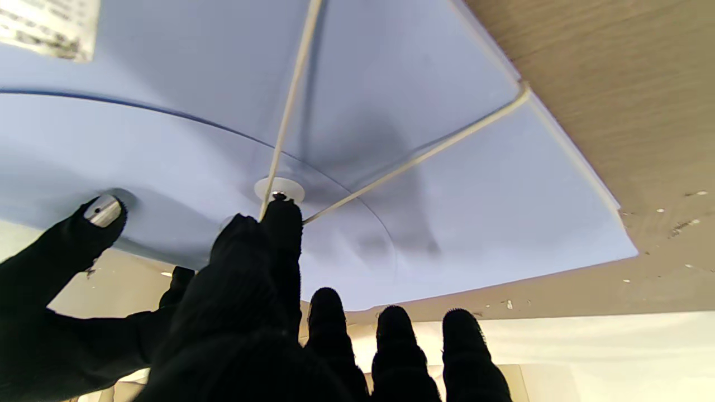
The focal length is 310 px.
<question>Find the distance between pixel (334, 97) and the camera. Roughly is fine.</question>
<answer>Roughly 9 centimetres</answer>
<question>Depth estimate for pixel (628, 144), please. Roughly is fine.</question>
<answer>Roughly 13 centimetres</answer>
<question>closer one? pixel (657, 105) / pixel (697, 288)</question>
<answer>Pixel (657, 105)</answer>
<question>Hey, which is nearer the camera, pixel (640, 237) or pixel (589, 134)?</question>
<answer>Pixel (589, 134)</answer>
<question>What's the as-the-crow-flies distance from pixel (640, 237) to pixel (334, 97)? Roughly is fine.</question>
<answer>Roughly 23 centimetres</answer>
<question>I want to know how far pixel (609, 41) is from the camera. Roughly is fine.</question>
<answer>Roughly 9 centimetres</answer>
